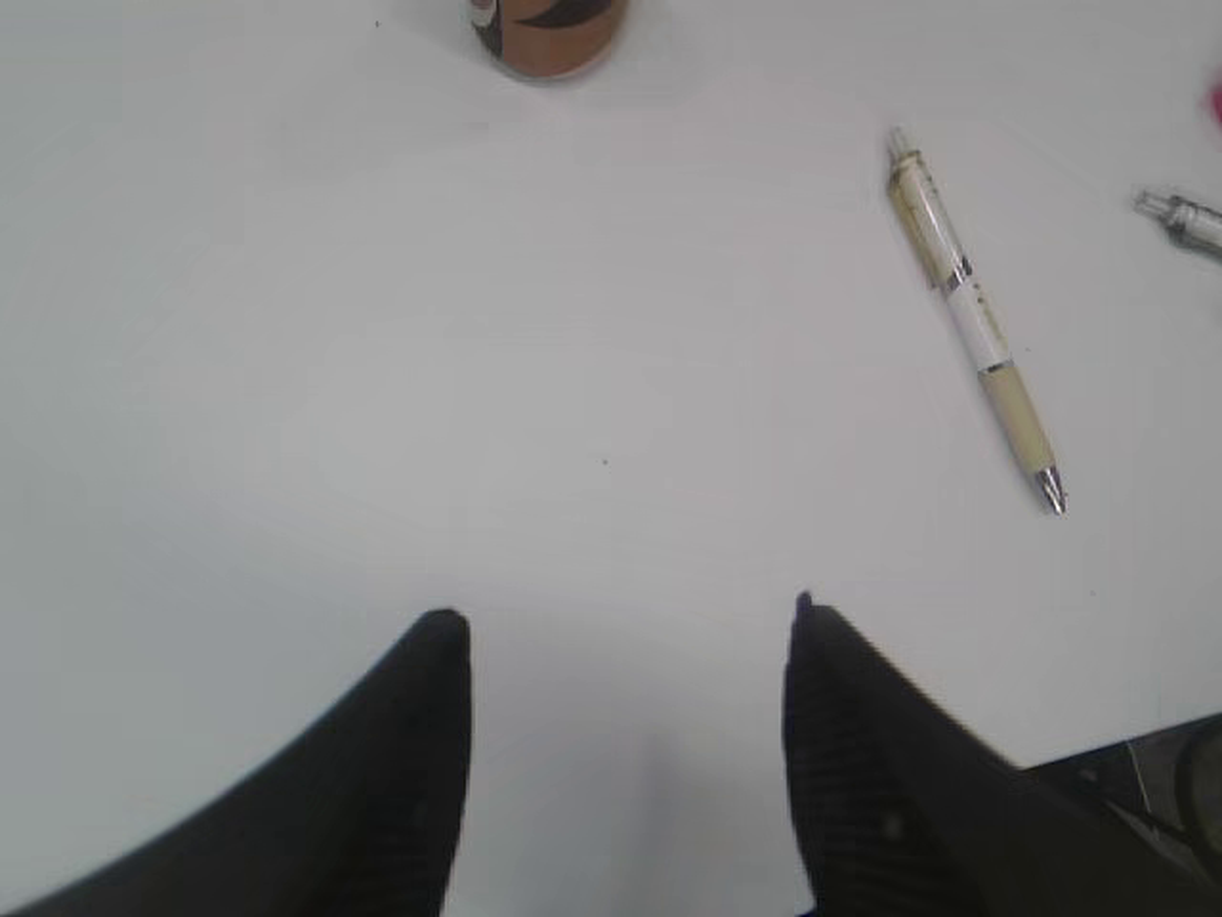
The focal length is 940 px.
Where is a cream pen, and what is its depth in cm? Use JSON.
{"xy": [974, 325], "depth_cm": 33.2}
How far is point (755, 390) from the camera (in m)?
0.330
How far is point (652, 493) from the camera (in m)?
0.321
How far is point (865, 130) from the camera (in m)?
0.350
